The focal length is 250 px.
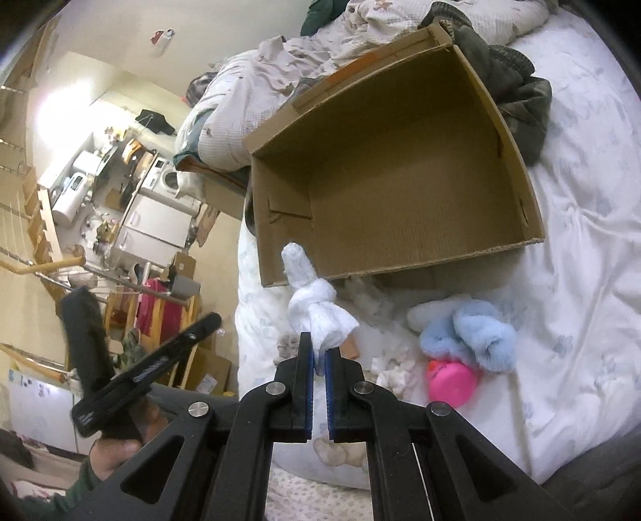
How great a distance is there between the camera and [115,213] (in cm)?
218.5

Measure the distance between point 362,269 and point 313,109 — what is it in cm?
19.7

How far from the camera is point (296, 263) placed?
0.535ft

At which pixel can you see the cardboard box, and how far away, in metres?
(385, 168), 0.280 metres

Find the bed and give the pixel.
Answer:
(581, 241)

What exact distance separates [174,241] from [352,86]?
2.75 meters

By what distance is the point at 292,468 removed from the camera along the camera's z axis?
279mm

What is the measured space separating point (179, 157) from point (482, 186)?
65.2 centimetres

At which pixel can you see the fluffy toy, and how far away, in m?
(473, 337), 0.149 m

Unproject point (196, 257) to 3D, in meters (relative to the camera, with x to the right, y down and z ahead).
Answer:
(-1.192, -0.197, 2.200)

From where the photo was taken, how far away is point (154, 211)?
2.24 m

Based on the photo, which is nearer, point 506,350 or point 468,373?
point 506,350

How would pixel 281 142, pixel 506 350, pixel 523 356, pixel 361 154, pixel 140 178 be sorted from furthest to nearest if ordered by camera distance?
pixel 140 178
pixel 361 154
pixel 281 142
pixel 523 356
pixel 506 350

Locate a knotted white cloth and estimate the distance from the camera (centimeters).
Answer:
(317, 309), 14.4 centimeters

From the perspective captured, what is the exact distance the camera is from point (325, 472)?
0.24 metres

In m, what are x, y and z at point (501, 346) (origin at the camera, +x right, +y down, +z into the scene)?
(0.126, 0.048, 0.130)

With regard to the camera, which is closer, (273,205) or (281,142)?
(281,142)

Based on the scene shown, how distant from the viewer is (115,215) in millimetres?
2179

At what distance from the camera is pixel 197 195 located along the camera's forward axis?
869 millimetres

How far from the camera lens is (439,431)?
5.5 cm
